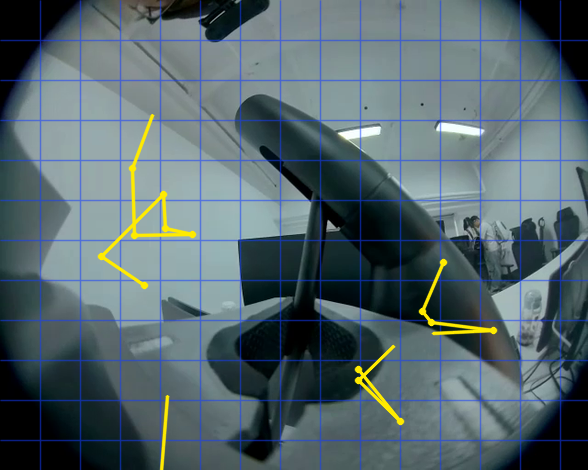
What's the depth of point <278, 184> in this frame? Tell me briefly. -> I'd estimate 363 centimeters.
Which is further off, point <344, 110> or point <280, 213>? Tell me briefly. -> Point <280, 213> sits farther back.
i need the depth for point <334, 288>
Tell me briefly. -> 36 centimeters, roughly.
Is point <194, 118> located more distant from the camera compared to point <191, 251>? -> yes
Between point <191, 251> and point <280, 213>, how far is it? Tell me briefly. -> My estimate is 247 centimeters.
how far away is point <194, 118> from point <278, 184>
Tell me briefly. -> Roughly 247 centimeters.
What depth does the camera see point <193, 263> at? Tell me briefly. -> Approximately 118 centimeters.
